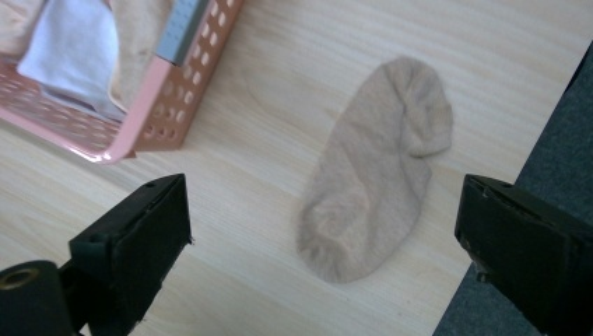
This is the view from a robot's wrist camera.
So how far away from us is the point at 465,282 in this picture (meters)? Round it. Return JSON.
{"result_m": 0.85}
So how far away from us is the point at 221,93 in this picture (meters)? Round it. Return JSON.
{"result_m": 0.24}
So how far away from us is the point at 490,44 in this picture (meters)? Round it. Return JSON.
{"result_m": 0.22}
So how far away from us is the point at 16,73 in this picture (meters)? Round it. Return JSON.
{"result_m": 0.25}
